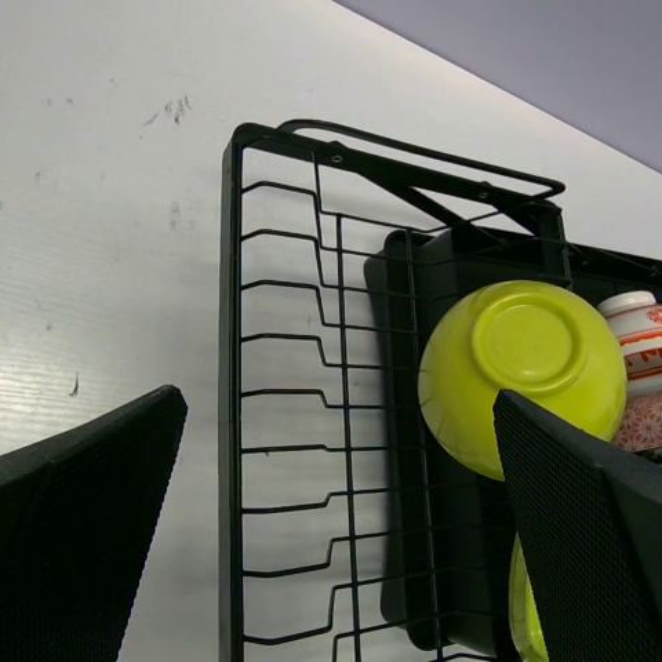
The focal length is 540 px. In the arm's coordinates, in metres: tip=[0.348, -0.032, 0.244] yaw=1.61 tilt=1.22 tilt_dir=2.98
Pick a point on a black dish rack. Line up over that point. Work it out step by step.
Black dish rack: pixel (322, 593)
Where the gripper would land: (247, 426)
Offset right in the picture ~ 0.113 m
Offset up in the picture ~ -0.091 m
Picture right, in the arm's axes = (cos(yaw), sin(yaw)) = (cos(1.61), sin(1.61)) = (-0.039, 0.999)
Picture up, in the arm's axes = (-sin(yaw), cos(yaw)) = (-0.999, -0.039)
Move = offset right * picture right + offset up * picture up = 0.113 * (-0.039, 0.999) + (-0.091) * (-0.999, -0.039) = (0.087, 0.116) m
Target = tip + move = (0.348, -0.032) + (0.087, 0.116) = (0.435, 0.084) m
Distance to move = sqrt(0.087**2 + 0.116**2) = 0.145 m
Lined up before moving (within 0.02 m)? 0.145 >= 0.02, so no
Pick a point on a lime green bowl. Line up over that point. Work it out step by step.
Lime green bowl: pixel (527, 337)
Where the gripper would land: (247, 426)
Offset right in the picture ~ 0.123 m
Offset up in the picture ~ 0.048 m
Picture right, in the arm's axes = (cos(yaw), sin(yaw)) = (cos(1.61), sin(1.61)) = (-0.039, 0.999)
Picture up, in the arm's axes = (-sin(yaw), cos(yaw)) = (-0.999, -0.039)
Move = offset right * picture right + offset up * picture up = 0.123 * (-0.039, 0.999) + 0.048 * (-0.999, -0.039) = (-0.053, 0.121) m
Target = tip + move = (0.348, -0.032) + (-0.053, 0.121) = (0.295, 0.089) m
Distance to move = sqrt((-0.053)**2 + 0.121**2) = 0.132 m
Lined up before moving (within 0.02 m)? 0.132 >= 0.02, so no
